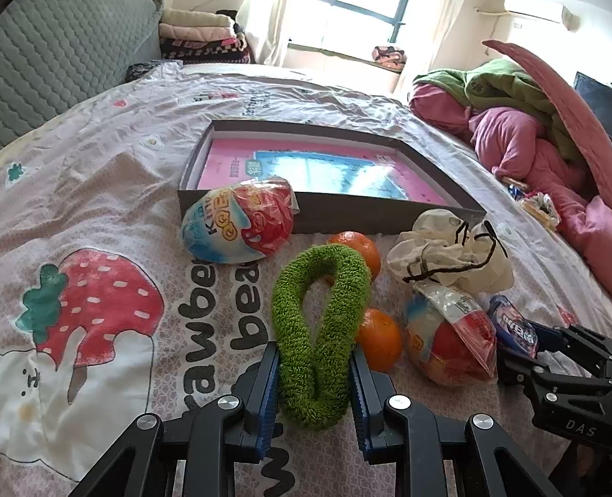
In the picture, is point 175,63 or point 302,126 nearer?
point 302,126

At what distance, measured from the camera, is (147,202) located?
225 millimetres

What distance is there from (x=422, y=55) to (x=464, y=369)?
3.249 m

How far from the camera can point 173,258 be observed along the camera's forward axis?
0.169 meters

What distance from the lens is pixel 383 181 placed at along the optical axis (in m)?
0.331

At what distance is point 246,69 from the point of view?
1.152 meters

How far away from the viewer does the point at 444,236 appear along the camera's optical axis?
0.172m

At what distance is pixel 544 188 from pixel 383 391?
0.727 m

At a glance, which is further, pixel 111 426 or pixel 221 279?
pixel 221 279

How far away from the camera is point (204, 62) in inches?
57.26

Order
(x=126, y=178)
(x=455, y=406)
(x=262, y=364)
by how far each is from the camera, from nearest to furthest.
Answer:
(x=262, y=364) < (x=455, y=406) < (x=126, y=178)

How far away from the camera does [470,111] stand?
0.790m

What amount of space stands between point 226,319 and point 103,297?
78 mm

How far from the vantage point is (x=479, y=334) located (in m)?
0.115

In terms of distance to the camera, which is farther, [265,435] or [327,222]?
[327,222]

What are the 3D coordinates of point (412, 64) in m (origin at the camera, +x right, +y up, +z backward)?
(1.117, 2.069, -2.369)

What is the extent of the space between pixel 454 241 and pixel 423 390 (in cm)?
9.8

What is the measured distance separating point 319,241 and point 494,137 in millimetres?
732

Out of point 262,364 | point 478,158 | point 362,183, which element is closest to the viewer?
point 262,364

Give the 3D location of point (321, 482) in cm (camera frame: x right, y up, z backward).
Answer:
(0.6, -10.2, -8.9)

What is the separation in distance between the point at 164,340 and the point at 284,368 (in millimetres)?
70

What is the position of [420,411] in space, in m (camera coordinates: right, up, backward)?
(0.034, -0.047, -0.065)

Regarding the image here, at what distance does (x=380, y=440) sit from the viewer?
0.060 m
